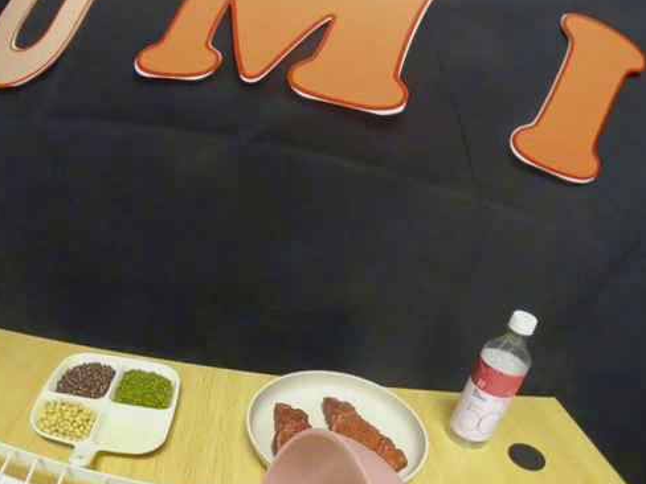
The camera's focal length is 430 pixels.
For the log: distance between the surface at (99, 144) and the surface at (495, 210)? They're about 518 millimeters apart.
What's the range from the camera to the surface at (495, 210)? Estimated at 528 millimeters.
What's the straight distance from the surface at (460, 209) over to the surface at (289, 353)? I'd say 316 millimeters.
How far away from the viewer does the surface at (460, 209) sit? Somewhere near 527 millimeters.
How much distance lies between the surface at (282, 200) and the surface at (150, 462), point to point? About 355 millimeters, straight-line.
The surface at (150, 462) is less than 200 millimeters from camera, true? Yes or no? no
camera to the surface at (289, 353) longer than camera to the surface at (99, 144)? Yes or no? yes
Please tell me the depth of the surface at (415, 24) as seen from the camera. I'd estimate 455 millimeters.
